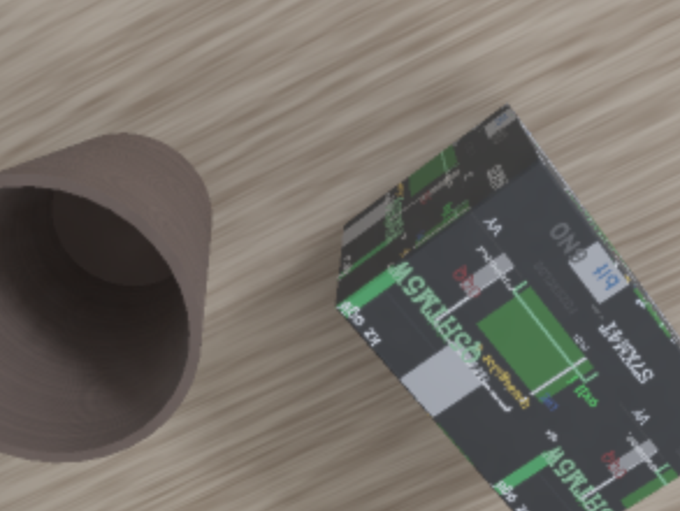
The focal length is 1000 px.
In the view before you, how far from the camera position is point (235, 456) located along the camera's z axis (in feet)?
1.205

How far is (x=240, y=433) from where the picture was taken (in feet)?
1.194

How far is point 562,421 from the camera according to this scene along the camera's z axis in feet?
0.908

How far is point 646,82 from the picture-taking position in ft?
1.030

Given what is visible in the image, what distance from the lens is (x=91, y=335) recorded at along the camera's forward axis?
313 mm

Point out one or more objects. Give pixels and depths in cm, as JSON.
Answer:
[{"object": "cup", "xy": [56, 298], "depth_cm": 32.0}, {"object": "box", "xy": [527, 335], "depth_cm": 26.8}]

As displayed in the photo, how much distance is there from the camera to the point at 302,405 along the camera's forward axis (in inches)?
14.13

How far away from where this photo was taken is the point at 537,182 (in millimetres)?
253
